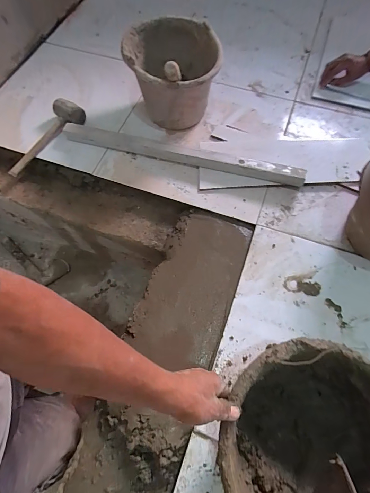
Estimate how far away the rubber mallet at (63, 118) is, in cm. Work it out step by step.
Edges: (66, 99), (15, 177)
Actual size: about 28.4 cm
Size in pixels = sqrt((66 - 15)^2 + (177 - 99)^2) = 93 px
Focal length: about 270 px
Depth = focal length * actual size / size in pixels = 270 * 28.4 / 93 = 82.5 cm
